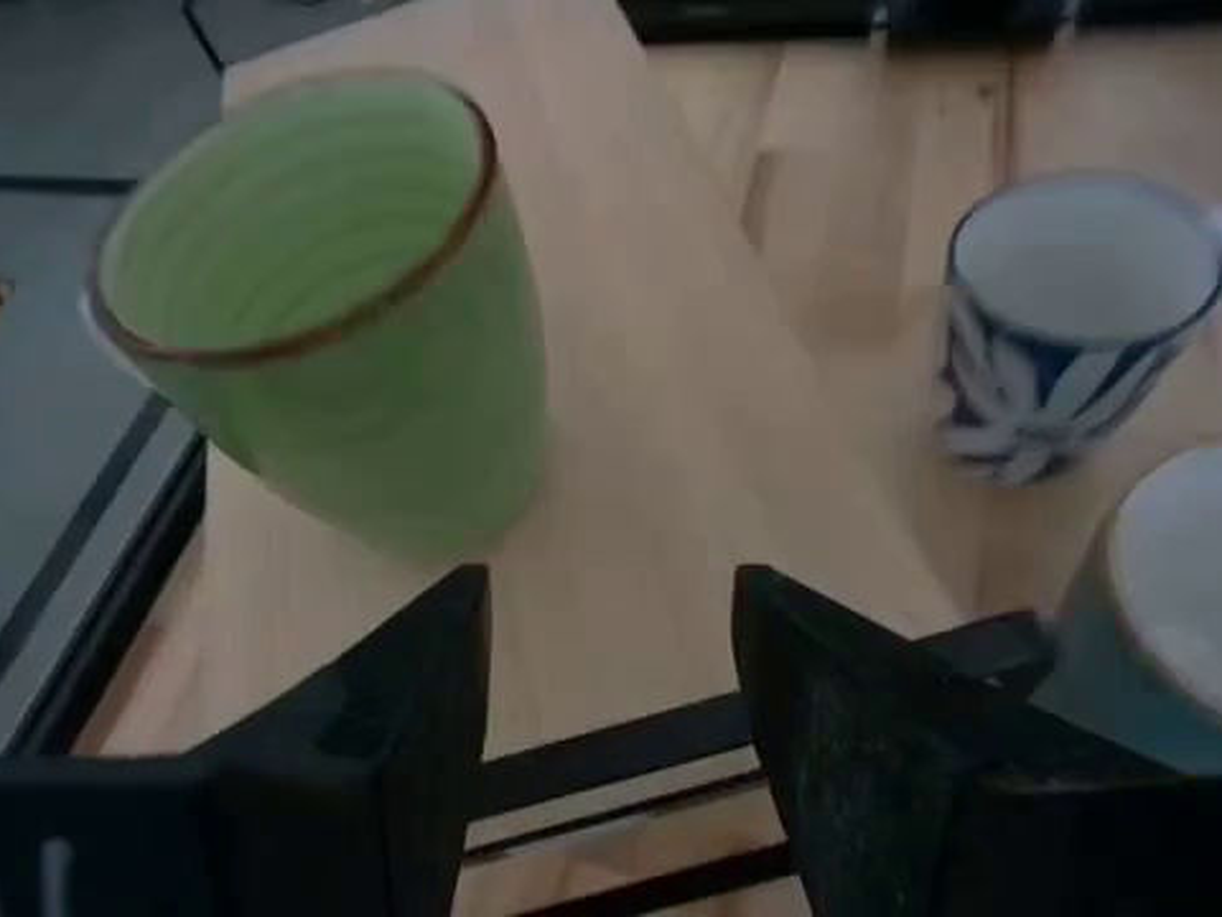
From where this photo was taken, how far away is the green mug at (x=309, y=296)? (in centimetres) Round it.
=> 21
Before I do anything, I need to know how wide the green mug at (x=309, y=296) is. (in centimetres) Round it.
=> 11
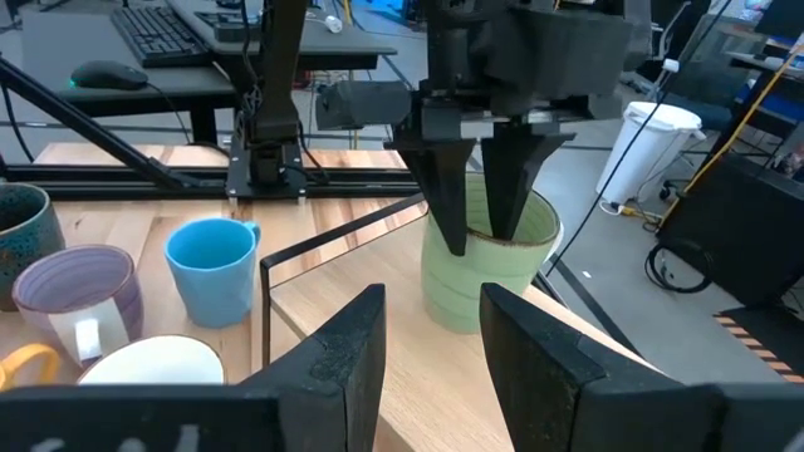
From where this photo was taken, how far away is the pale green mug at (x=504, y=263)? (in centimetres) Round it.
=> 27
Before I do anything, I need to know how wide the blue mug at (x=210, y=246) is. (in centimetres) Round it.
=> 8
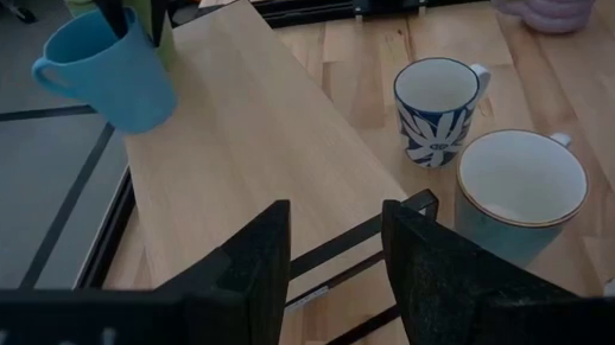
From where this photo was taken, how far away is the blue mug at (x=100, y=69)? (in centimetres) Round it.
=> 32
